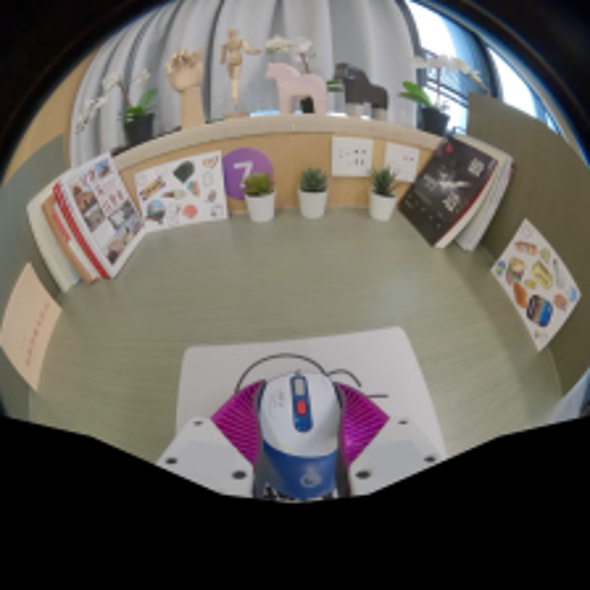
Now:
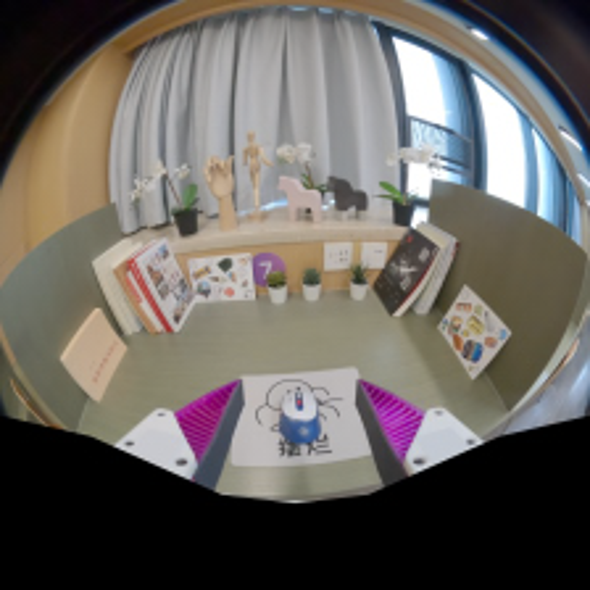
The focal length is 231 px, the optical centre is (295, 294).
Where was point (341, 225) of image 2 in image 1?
[355, 119]
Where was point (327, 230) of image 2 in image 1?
[337, 120]
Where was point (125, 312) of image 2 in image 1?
[58, 260]
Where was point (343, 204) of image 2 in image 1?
[357, 97]
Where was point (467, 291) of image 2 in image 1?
[529, 227]
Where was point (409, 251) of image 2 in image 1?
[451, 163]
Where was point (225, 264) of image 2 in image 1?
[184, 171]
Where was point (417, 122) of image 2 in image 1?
[431, 57]
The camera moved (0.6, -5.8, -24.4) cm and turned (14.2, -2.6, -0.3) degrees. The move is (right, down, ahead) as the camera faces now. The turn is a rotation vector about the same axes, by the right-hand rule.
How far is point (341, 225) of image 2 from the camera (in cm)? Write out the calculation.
Same point in image 1: (355, 119)
Lens distortion: too large to triangulate
Estimated depth ~ 68.8 cm
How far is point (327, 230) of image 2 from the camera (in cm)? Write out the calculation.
Same point in image 1: (337, 120)
Lens distortion: too large to triangulate
Estimated depth ~ 65.7 cm
